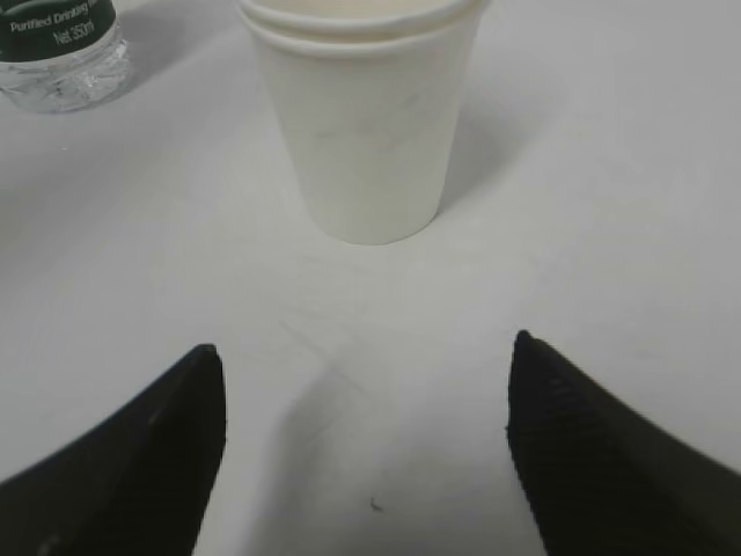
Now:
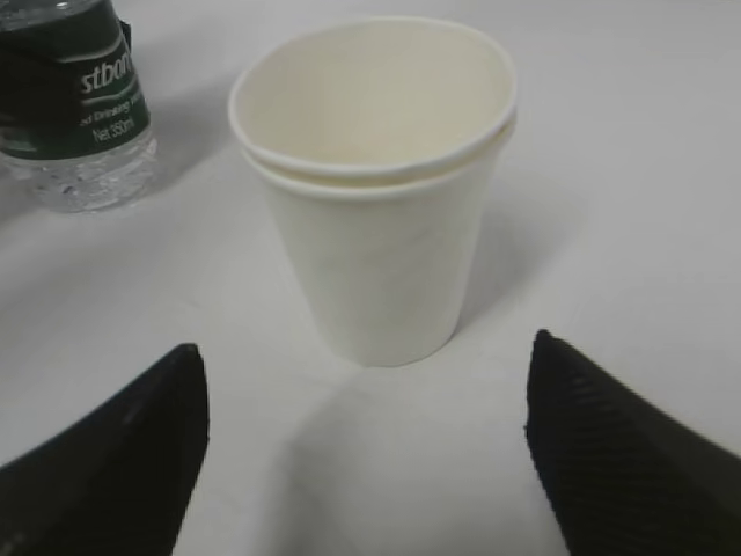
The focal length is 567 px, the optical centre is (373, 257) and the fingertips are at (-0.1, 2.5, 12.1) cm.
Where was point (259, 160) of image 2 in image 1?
[254, 18]
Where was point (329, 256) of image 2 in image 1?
[322, 125]
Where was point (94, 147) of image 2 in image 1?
[58, 49]
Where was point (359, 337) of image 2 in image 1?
[349, 215]
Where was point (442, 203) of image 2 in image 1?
[431, 63]
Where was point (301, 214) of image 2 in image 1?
[296, 78]
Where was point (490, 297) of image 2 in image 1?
[469, 183]
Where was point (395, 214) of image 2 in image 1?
[387, 74]
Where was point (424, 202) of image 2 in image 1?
[415, 61]
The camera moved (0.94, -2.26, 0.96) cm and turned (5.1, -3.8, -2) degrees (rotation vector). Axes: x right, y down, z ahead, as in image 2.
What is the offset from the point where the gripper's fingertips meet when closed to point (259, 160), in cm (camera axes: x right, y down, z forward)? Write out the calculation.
Match in image 1: (254, 18)
Lens distortion: small
With the camera's turn undone = (254, 18) rotated by (-5.1, 3.8, 2) degrees = (303, 75)
Shift in y = 75 − 160 = -85 px
Pixels from centre = 75 − 257 = -182 px
Depth = (focal length × move down − pixels from centre × move ahead) ÷ shift = (567 × (-2.26) − (-182) × 0.96) ÷ (-85) = (-1281.42 − (-174.72)) ÷ (-85) = -1106.7 ÷ (-85) = 13.0 cm
Right of the camera = (x − centre x) × depth ÷ focal length = (259 − 373) × 13.0 ÷ 567 = -2.6 cm
Down from the camera = (y − centre y) × depth ÷ focal length = (160 − 257) × 13.0 ÷ 567 = -2.2 cm
From the fingertips = (right, down, depth) − fingertips = (-2.6, -2.2, 13.0) − (-0.1, 2.5, 12.1) = (-2.5, -4.7, 0.9) cm
Between the fingers? no
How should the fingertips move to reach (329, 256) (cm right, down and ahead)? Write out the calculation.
Match in image 1: (322, 125)
Lens distortion: small
With the camera's turn undone = (322, 125) rotated by (-5.1, 3.8, 2) degrees = (364, 177)
Shift in y = 177 − 256 = -79 px
Pixels from centre = 177 − 257 = -80 px
Depth = (focal length × move down − pixels from centre × move ahead) ÷ shift = (567 × (-2.26) − (-80) × 0.96) ÷ (-79) = (-1281.42 − (-76.8)) ÷ (-79) = -1204.62 ÷ (-79) = 15.2 cm
Right of the camera = (x − centre x) × depth ÷ focal length = (329 − 373) × 15.2 ÷ 567 = -1.2 cm
Down from the camera = (y − centre y) × depth ÷ focal length = (256 − 257) × 15.2 ÷ 567 = 0.0 cm
From the fingertips = (right, down, depth) − fingertips = (-1.2, 0.0, 15.2) − (-0.1, 2.5, 12.1) = (-1.1, -2.5, 3.1) cm
Between the fingers? no
